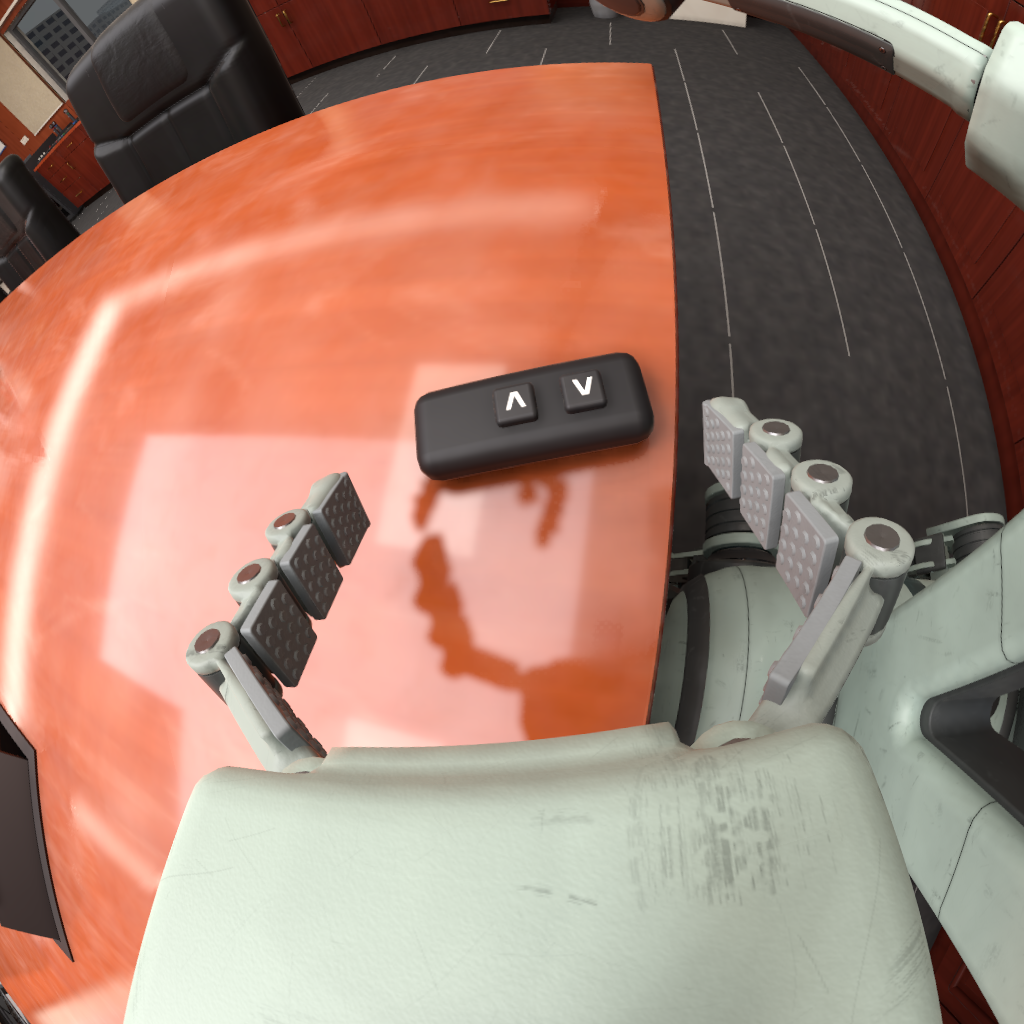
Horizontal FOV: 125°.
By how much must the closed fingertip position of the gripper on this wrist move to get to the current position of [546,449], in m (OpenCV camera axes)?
(0.009, -0.008, 0.025)

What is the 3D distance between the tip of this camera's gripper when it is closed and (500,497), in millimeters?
42

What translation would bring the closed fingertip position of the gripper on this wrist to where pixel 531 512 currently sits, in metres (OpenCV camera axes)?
(0.004, 0.016, 0.036)

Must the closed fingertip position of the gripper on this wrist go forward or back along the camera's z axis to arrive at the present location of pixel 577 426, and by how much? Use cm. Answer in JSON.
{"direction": "forward", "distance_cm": 2.0}

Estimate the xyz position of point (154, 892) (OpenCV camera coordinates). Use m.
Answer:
(-0.232, 0.247, 0.168)

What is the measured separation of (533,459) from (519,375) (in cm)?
3.4

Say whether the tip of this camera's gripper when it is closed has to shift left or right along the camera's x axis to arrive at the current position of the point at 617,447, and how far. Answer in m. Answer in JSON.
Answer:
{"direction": "right", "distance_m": 0.038}

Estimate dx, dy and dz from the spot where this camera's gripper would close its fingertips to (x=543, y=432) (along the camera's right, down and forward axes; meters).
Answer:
(0.007, -0.014, 0.022)

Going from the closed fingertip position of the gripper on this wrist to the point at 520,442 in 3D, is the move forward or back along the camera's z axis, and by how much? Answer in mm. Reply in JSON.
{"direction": "forward", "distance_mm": 24}

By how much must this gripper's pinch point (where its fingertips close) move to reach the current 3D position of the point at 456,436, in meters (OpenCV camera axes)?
(-0.025, -0.013, 0.028)

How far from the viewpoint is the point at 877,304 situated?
3.063 ft

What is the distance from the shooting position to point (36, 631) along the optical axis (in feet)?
0.79

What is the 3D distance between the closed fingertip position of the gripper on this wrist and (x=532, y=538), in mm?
42

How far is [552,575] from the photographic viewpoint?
0.18 metres

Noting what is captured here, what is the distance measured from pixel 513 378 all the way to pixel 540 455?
1.29 inches

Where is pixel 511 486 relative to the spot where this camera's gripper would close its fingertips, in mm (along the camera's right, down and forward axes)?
(-4, 5, 40)

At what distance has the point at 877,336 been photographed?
0.91m

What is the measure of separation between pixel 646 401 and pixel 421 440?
0.288 feet

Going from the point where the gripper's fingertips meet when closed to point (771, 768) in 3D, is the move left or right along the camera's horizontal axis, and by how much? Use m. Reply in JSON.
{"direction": "right", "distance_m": 0.020}

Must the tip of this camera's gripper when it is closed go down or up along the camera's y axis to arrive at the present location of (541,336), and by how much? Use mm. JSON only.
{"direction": "up", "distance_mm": 65}
